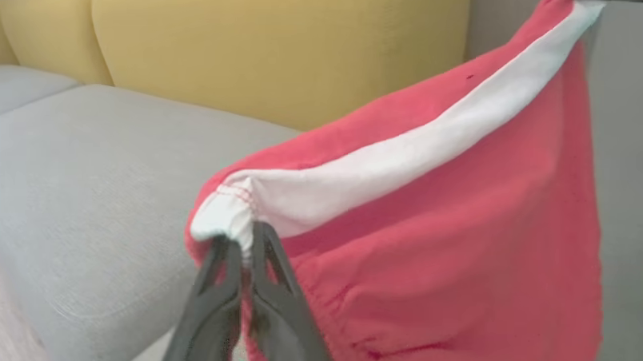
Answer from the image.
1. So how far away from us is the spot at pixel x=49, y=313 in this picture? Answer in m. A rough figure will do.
Somewhere near 0.45 m.
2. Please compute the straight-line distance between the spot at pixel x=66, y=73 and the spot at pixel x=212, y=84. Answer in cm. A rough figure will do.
Looks like 101 cm.
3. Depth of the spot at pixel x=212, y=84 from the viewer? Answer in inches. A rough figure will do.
About 38 in.
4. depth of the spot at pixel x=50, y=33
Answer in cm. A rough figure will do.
It's 148 cm away.
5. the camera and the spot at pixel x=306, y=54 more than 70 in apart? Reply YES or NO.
NO.
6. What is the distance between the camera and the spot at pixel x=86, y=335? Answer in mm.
Roughly 425 mm.
